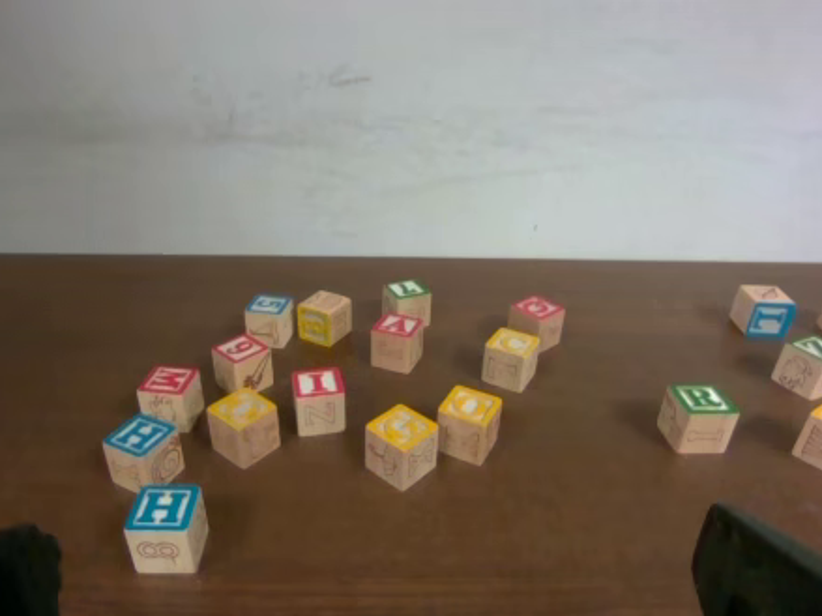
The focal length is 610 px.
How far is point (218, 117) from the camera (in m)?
0.582
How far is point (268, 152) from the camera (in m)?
0.597
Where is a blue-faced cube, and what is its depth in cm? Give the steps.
Position in the image: (143, 448)
Endpoints: (108, 460), (178, 442)
Span in the image = √((178 − 108)² + (460 − 442)²) = 72 px
Physical span ≈ 3.9 cm
Depth = focal length × physical span ÷ span in the image = 610 × 3.9 ÷ 72 = 33.0 cm
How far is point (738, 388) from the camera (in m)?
0.408
